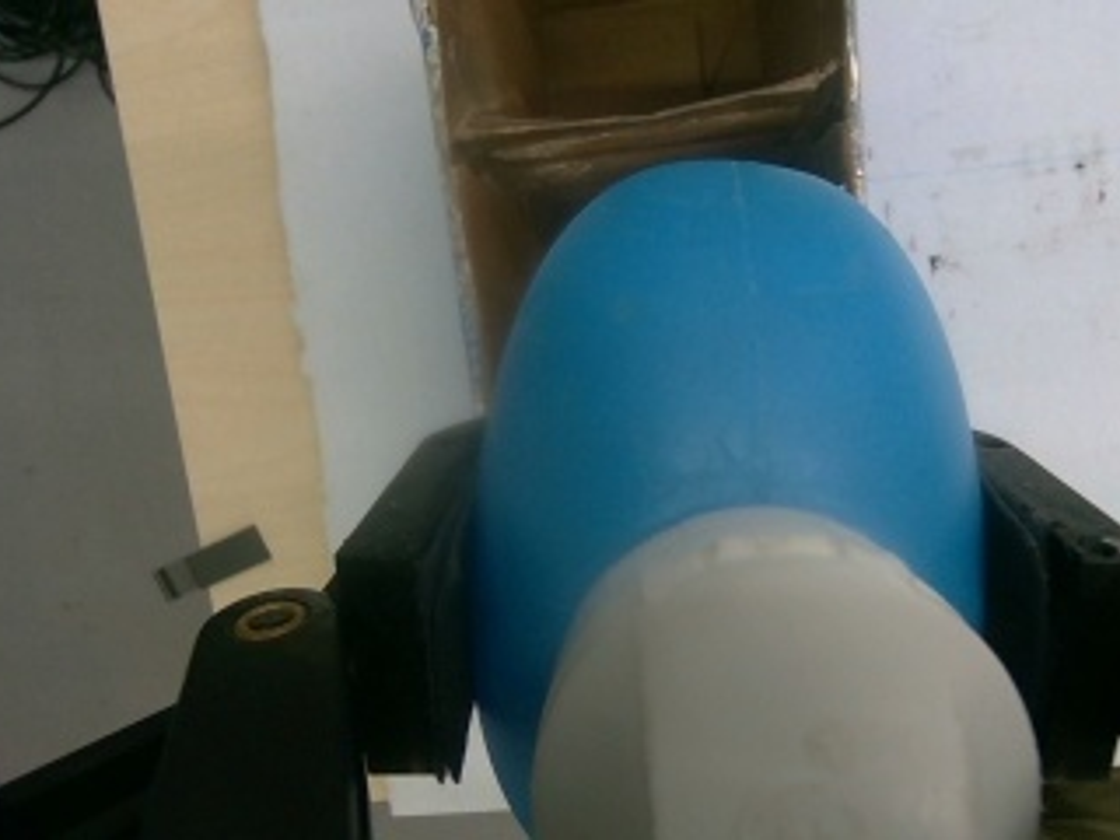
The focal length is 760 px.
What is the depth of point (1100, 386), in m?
0.35
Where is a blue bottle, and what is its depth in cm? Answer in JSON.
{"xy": [715, 435], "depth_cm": 7.5}
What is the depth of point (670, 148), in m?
0.24
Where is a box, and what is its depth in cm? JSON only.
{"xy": [645, 78], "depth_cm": 34.1}
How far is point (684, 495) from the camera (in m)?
0.07
